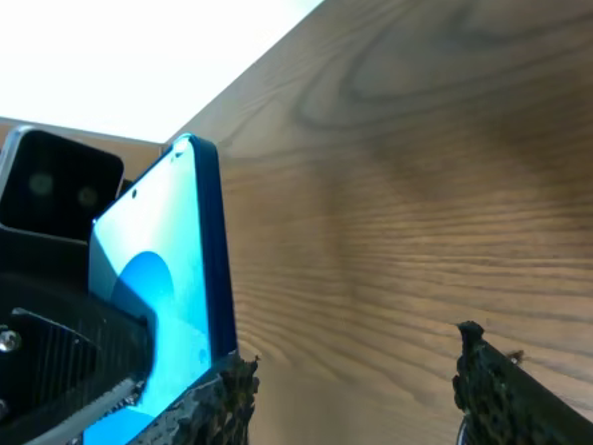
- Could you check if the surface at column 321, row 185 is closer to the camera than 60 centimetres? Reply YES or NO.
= YES
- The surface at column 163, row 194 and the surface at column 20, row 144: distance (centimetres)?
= 8.6
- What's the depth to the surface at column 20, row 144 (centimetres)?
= 17.5
